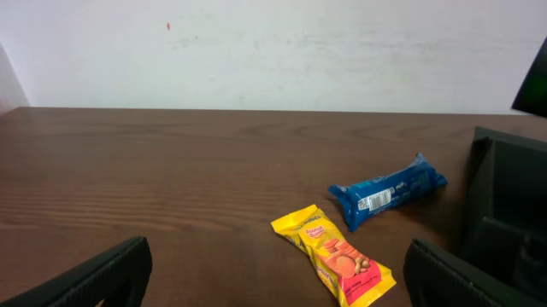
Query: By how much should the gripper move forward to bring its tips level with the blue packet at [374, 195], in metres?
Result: 0.192 m.
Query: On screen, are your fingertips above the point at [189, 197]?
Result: No.
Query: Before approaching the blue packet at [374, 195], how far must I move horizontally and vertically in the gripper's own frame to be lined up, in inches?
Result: Right 4.5 in; down 4.3 in.
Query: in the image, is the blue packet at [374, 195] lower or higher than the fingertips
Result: Higher.
